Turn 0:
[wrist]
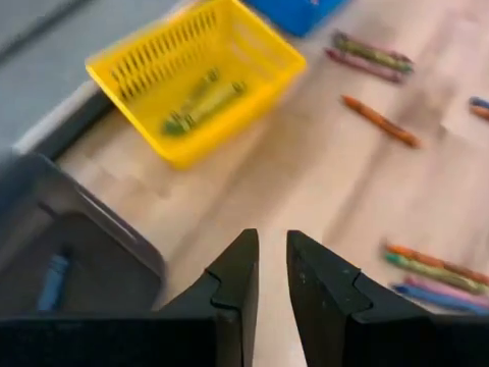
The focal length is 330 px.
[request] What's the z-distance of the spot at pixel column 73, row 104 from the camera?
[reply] 11.7 inches or so.
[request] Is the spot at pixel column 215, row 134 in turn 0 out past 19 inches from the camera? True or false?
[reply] False.
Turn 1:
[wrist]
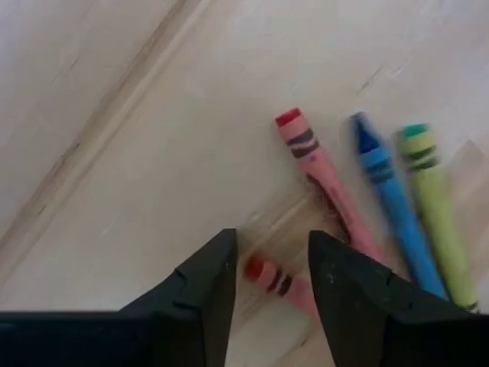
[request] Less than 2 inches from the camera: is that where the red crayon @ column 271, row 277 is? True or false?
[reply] False.
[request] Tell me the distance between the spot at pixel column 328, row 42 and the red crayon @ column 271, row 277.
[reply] Roughly 3.0 inches in a straight line.
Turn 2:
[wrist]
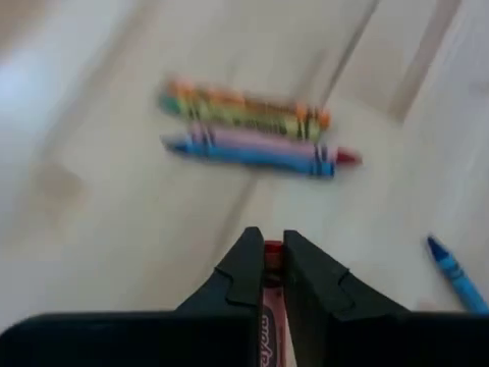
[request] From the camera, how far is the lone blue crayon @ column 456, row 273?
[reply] About 6.3 inches from the camera.
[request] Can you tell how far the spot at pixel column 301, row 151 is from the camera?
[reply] The camera is 6.9 inches from the spot at pixel column 301, row 151.
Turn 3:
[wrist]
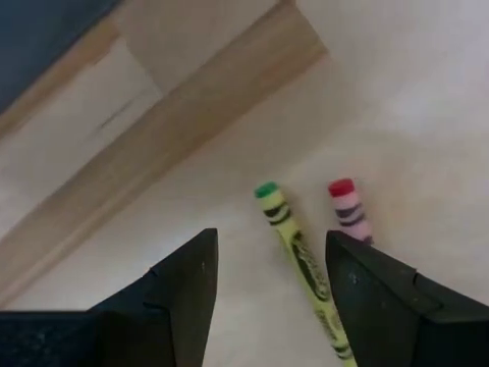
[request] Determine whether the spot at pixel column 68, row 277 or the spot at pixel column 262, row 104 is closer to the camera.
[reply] The spot at pixel column 262, row 104 is closest.
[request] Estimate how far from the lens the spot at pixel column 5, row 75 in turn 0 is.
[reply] About 50.5 inches.
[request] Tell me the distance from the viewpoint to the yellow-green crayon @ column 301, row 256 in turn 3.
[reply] The depth is 4.7 inches.
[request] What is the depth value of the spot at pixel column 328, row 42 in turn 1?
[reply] Close to 4.0 inches.
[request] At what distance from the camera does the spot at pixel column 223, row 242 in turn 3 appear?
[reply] I'd say 5.0 inches.
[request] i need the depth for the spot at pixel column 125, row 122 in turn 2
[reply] 7.3 inches.
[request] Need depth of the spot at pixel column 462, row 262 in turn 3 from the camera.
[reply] 4.6 inches, roughly.
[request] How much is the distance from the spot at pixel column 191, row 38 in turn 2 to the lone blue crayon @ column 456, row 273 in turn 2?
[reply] 7.5 inches or so.
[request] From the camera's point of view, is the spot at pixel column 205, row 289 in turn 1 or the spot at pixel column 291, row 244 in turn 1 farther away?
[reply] It's the spot at pixel column 291, row 244 in turn 1.
